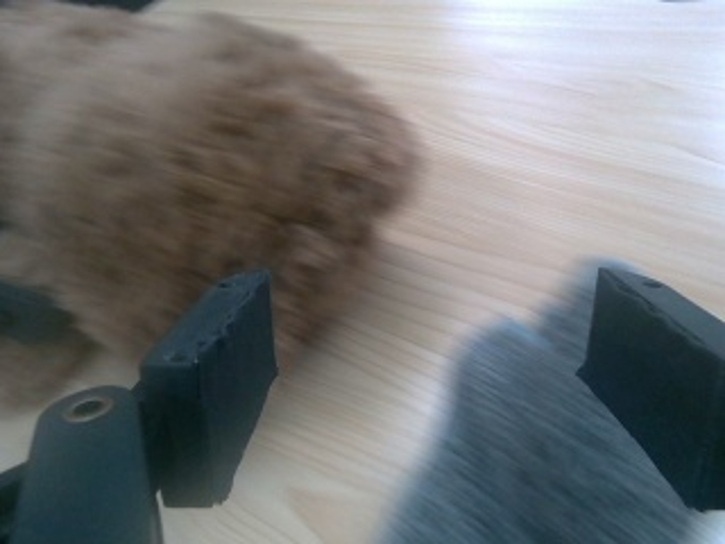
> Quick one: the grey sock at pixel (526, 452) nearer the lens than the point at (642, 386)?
no
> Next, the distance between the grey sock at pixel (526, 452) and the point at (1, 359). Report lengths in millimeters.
244 millimeters
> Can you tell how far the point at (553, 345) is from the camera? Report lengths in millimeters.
193 millimeters
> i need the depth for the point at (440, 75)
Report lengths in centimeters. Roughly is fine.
34 centimeters
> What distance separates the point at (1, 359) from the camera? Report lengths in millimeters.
244 millimeters
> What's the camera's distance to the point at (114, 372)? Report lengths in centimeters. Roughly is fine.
24 centimeters
